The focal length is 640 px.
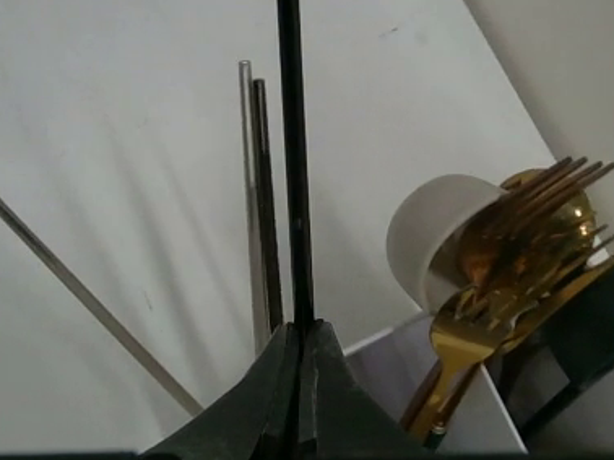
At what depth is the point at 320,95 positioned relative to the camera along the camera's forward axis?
1.269ft

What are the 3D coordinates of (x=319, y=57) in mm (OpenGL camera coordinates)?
(8, 105, -395)

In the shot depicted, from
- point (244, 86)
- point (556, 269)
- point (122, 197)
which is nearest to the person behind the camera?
point (556, 269)

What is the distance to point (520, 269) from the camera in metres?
0.208

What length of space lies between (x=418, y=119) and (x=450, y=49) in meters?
0.061

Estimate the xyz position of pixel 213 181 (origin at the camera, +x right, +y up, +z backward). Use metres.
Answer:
(-0.050, 0.026, -0.351)

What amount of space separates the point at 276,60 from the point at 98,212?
0.139 m

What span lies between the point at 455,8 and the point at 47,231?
11.66 inches

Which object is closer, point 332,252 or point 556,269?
point 556,269

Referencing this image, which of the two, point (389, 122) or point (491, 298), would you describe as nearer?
point (491, 298)

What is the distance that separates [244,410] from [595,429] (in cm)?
20.4

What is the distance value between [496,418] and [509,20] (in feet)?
0.933

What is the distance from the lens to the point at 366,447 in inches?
3.06

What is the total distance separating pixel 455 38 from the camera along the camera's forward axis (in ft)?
1.400

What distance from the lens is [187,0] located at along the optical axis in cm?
38.5

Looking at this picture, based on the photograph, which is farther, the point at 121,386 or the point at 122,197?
the point at 122,197

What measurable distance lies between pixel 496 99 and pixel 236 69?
0.170 m

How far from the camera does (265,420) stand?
89 millimetres

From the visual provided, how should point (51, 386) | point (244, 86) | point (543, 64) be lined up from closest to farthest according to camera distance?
1. point (51, 386)
2. point (244, 86)
3. point (543, 64)

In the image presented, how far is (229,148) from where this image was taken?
36.1cm

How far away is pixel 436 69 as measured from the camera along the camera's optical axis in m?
0.415

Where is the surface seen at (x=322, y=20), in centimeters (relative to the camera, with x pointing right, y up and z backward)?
(1.0, 13.0, -40.5)

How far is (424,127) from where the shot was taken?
39.8 centimetres
